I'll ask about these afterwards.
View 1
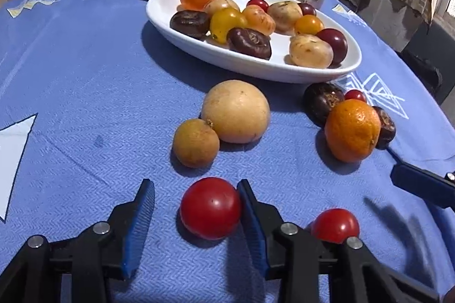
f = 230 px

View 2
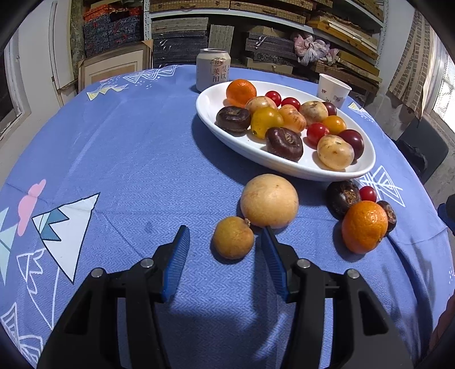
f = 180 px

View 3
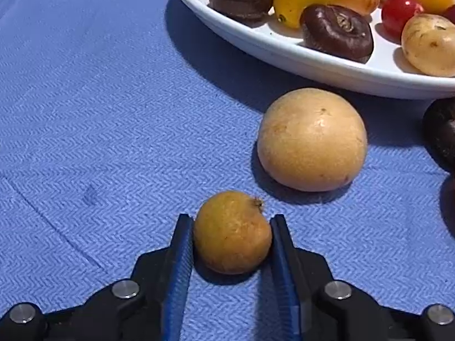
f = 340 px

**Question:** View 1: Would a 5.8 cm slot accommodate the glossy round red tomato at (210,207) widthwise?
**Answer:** yes

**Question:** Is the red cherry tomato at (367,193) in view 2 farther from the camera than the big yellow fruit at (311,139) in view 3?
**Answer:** yes

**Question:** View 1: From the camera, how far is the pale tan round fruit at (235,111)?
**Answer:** 13.4 cm

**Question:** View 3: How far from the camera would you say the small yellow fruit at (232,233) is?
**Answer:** 10.7 cm

